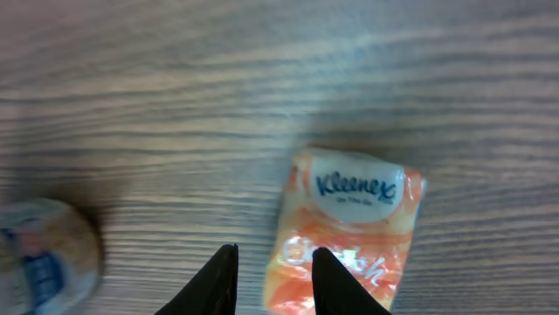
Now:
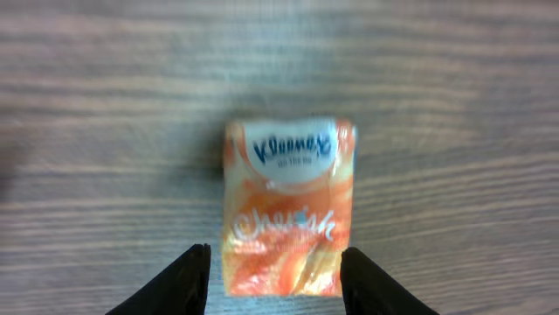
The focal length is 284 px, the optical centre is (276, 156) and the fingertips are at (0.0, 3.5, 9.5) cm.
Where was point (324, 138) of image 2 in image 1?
[389, 184]
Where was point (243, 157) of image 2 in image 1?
[304, 187]
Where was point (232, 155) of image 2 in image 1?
[295, 182]
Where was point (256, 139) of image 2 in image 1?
[320, 174]
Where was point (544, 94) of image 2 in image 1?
out of view
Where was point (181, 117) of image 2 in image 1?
[248, 152]
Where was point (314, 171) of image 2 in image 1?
[374, 213]
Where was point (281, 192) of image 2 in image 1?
[336, 228]
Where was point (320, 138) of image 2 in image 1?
[385, 183]
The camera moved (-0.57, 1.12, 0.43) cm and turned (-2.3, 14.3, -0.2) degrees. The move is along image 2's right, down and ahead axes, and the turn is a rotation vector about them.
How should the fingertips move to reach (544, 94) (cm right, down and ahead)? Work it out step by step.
In image 1: out of view, so can't triangulate
Depth by eye ≈ 14.2 cm
Right of the camera = (x − centre x) × depth / focal length = (544 − 276) × 14.2 / 284 = 13.4 cm
Down from the camera = (y − centre y) × depth / focal length = (94 − 156) × 14.2 / 284 = -3.1 cm
From the fingertips = (right, down, depth) − fingertips = (13.4, -3.1, 14.2) − (0.0, 3.5, 9.5) = (13.4, -6.6, 4.7) cm
Would the fingertips close on that exact spot? no
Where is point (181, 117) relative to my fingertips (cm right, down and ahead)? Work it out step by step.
In image 1: (248, 152)
Lens distortion: small
With the camera's turn undone = (248, 152) rotated by (2.3, -14.3, 0.2) degrees = (173, 140)
Disparity in y = 140 − 117 = 23 px
Pixels from centre = 140 − 156 = -16 px
Depth = (focal length × move down − pixels from centre × move ahead) / disparity = (284 × 1.12 − (-16) × 0.43) / 23 = (318.08 − (-6.88)) / 23 = 324.96 / 23 = 14.1 cm
Right of the camera = (x − centre x) × depth / focal length = (181 − 276) × 14.1 / 284 = -4.7 cm
Down from the camera = (y − centre y) × depth / focal length = (117 − 156) × 14.1 / 284 = -1.9 cm
From the fingertips = (right, down, depth) − fingertips = (-4.7, -1.9, 14.1) − (0.0, 3.5, 9.5) = (-4.7, -5.4, 4.6) cm
Would the fingertips close on that exact spot? no
